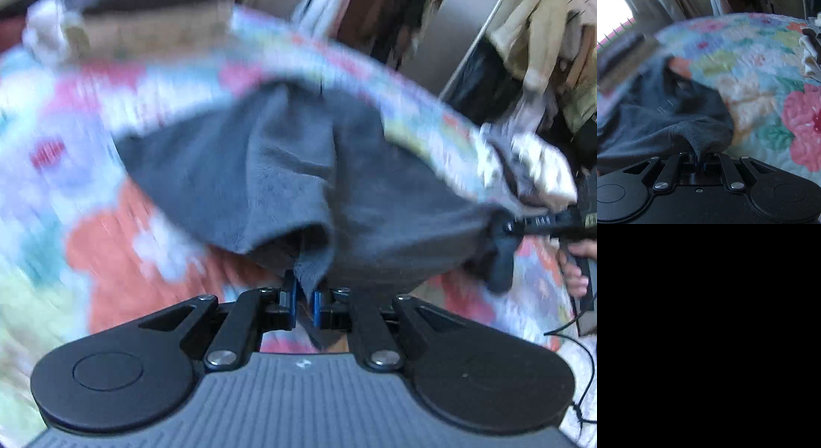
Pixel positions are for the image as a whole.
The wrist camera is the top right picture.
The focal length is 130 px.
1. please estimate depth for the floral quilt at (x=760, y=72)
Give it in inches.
10.5 inches
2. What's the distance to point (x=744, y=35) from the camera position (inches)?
15.6 inches
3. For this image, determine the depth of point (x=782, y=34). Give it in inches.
13.6 inches
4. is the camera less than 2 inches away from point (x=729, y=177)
No
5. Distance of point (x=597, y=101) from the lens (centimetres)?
59.5 centimetres
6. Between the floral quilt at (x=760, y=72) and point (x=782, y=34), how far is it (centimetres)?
25.8 centimetres
